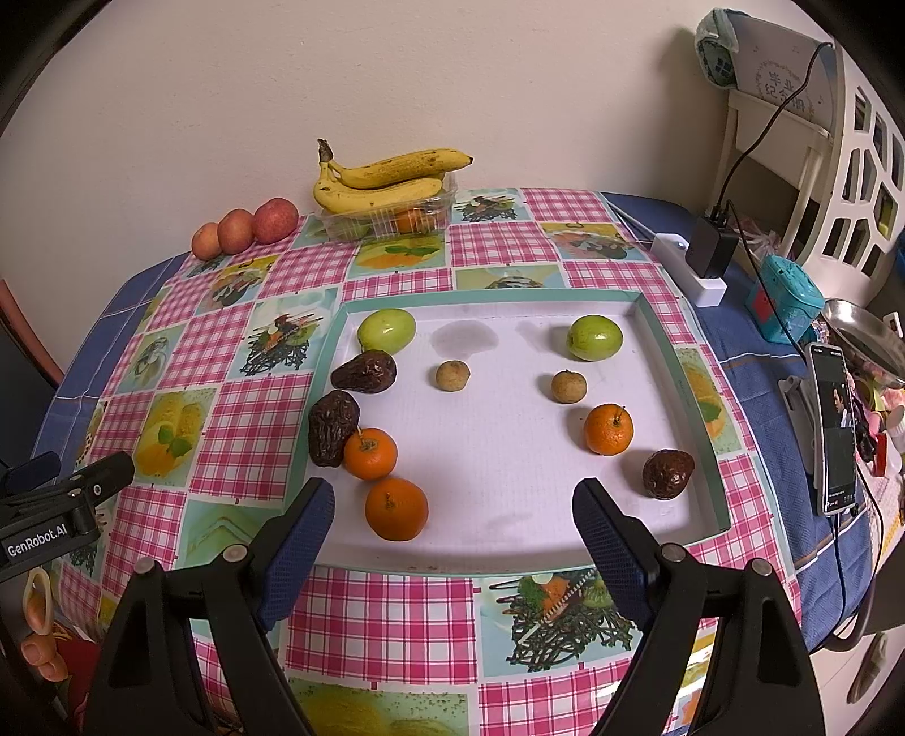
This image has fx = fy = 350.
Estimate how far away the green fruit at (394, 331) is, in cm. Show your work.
Real size ≈ 4.9 cm
Endpoints: (358, 328), (415, 334)
Size in pixels = √((415 − 358)² + (334 − 328)²) = 57 px
Distance from the camera = focal length × real size / size in pixels = 350 × 4.9 / 57 = 30.1 cm
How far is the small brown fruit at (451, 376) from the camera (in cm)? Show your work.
Real size ≈ 2.7 cm
Endpoints: (434, 376), (470, 376)
Size in pixels = 470 − 434 = 36 px
Distance from the camera = focal length × real size / size in pixels = 350 × 2.7 / 36 = 26.3 cm
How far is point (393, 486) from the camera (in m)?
0.20
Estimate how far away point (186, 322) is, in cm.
38.5
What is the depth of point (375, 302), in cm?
31.6
